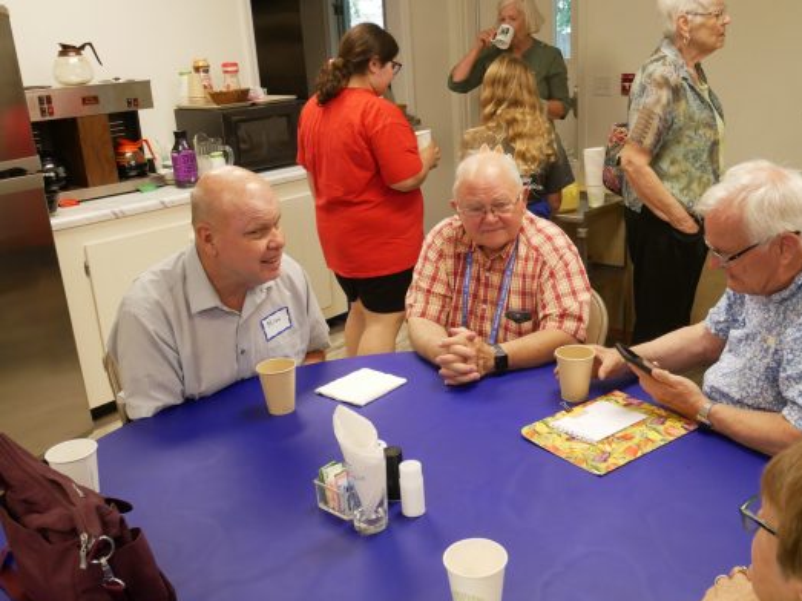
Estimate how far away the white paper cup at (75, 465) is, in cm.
158.8
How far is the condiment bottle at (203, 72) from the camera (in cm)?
418.4
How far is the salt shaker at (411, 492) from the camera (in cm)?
147.9
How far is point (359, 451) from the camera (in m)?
1.45
